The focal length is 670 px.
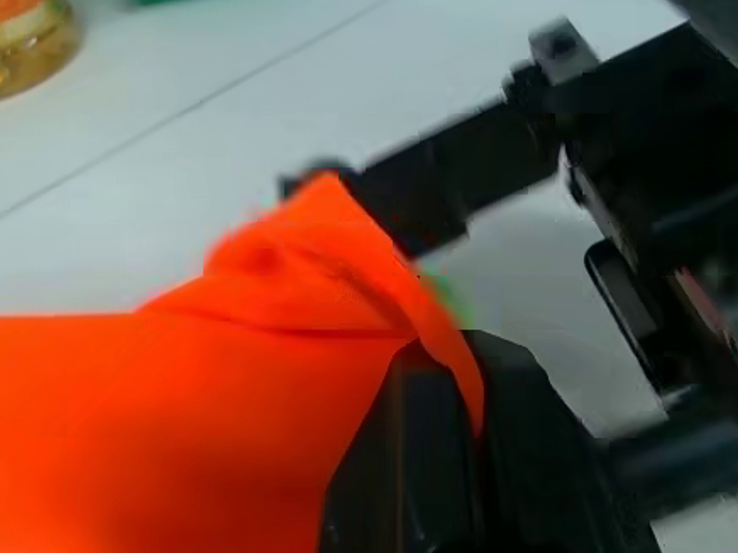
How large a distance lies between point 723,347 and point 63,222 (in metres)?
0.239

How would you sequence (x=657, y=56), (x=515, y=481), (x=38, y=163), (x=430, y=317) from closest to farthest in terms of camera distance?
(x=515, y=481)
(x=430, y=317)
(x=657, y=56)
(x=38, y=163)

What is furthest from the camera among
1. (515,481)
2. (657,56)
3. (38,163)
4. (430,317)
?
(38,163)

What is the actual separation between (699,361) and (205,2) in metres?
0.380

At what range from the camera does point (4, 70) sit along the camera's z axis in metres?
0.340

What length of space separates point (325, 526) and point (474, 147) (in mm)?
88

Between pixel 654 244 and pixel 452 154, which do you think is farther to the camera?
pixel 452 154

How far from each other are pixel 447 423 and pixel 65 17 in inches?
14.76

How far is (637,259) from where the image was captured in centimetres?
10.7

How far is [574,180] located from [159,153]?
0.208 m

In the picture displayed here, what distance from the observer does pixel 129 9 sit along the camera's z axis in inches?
16.24

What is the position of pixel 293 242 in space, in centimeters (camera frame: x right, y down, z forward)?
(-1.2, -0.5, 10.9)

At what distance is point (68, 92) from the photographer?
345mm

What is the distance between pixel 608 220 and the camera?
0.116 metres

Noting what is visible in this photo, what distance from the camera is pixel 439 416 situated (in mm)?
70

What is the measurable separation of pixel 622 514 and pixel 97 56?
38.1 centimetres

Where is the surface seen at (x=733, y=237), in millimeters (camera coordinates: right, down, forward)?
(56, -6, 100)

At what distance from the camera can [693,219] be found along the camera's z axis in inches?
3.87

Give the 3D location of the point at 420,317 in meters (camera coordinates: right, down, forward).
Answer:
(0.007, 0.006, 0.089)

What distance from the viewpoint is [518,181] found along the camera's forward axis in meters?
0.135

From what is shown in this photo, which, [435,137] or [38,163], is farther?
[38,163]

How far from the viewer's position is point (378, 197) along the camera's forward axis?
125 mm
